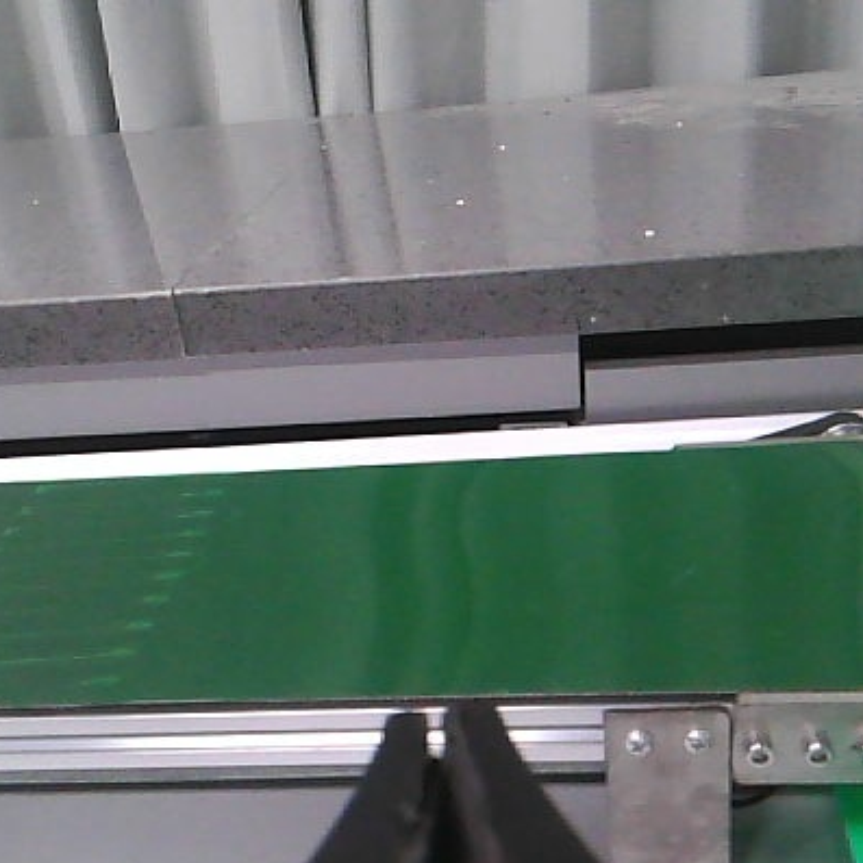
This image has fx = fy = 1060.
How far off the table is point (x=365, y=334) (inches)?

2.5 inches.

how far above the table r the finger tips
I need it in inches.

7.1 inches.

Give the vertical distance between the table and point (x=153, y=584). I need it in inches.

2.8 inches.

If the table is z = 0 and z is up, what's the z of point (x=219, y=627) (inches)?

2.8 inches.

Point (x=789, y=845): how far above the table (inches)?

0.0 inches.

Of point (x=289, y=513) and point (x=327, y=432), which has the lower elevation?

Point (x=327, y=432).

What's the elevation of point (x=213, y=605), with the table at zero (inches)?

2.8 inches.

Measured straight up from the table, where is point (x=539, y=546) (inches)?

2.7 inches.

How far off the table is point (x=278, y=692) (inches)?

2.8 inches.

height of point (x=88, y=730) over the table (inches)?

2.5 inches.

